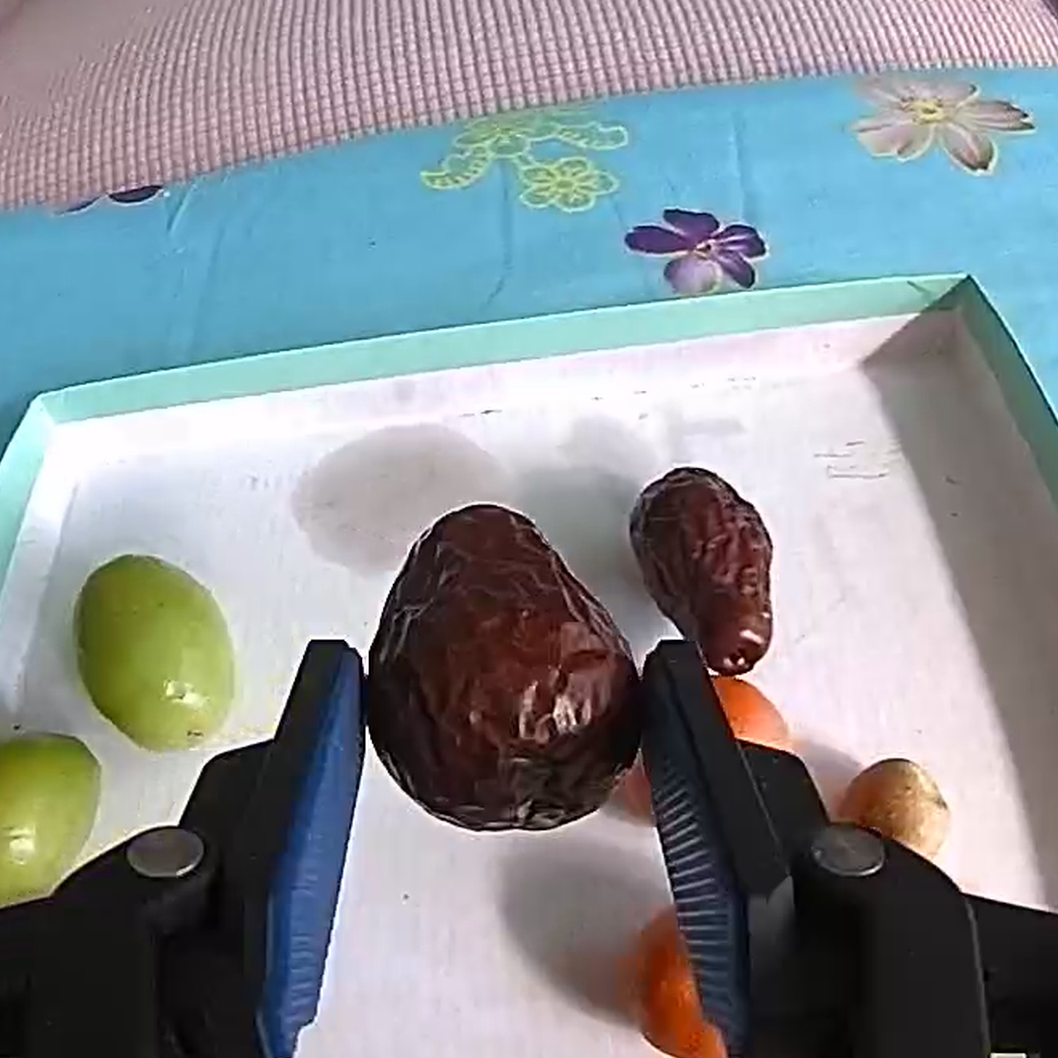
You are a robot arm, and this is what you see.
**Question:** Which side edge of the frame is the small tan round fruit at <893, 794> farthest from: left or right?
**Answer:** left

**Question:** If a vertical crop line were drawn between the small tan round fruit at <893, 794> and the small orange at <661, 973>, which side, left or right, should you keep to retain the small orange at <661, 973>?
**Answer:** left

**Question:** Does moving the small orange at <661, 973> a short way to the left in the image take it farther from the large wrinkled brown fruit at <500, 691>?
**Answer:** no

